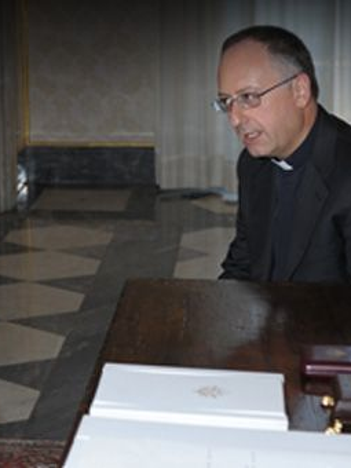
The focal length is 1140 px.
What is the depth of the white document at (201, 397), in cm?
190.4
